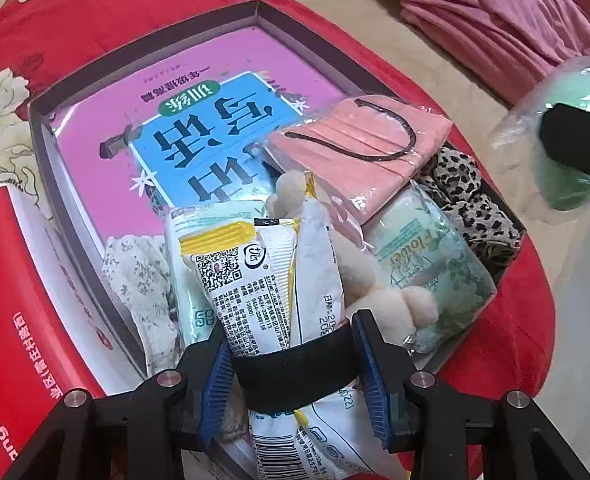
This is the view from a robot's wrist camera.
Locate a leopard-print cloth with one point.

(470, 193)

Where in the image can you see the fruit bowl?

Not in this picture

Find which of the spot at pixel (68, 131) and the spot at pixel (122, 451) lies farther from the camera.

The spot at pixel (68, 131)

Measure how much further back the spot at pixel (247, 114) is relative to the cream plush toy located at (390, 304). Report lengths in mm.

89 mm

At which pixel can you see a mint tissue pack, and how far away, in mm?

(427, 272), 155 mm

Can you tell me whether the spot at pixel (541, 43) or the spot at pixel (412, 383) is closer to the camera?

The spot at pixel (412, 383)

